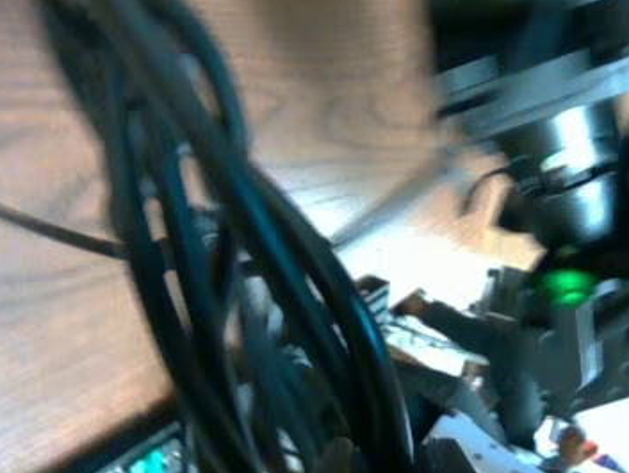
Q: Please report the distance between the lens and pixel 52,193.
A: Its depth is about 32.2cm.
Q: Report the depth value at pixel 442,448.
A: I'd estimate 8.2cm.
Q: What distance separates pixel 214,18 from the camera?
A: The camera is 37.5cm from pixel 214,18.
